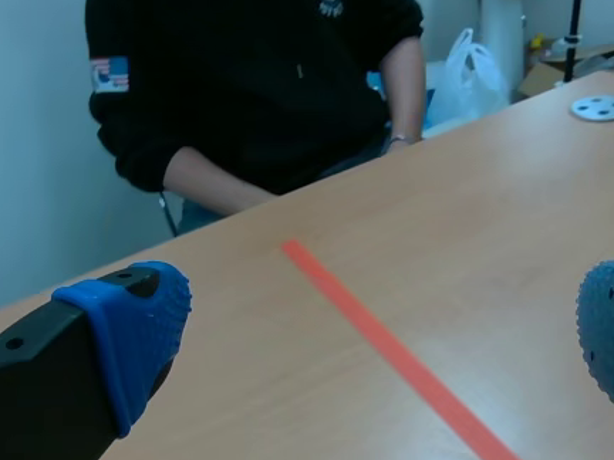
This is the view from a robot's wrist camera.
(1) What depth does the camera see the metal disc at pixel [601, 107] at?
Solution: 0.73 meters
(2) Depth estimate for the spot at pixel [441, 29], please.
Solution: 2.37 meters
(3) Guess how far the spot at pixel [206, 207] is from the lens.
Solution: 0.88 meters
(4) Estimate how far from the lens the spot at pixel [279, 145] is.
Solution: 0.88 meters
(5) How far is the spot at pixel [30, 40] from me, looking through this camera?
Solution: 0.87 meters
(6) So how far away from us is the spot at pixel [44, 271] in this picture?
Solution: 0.97 meters
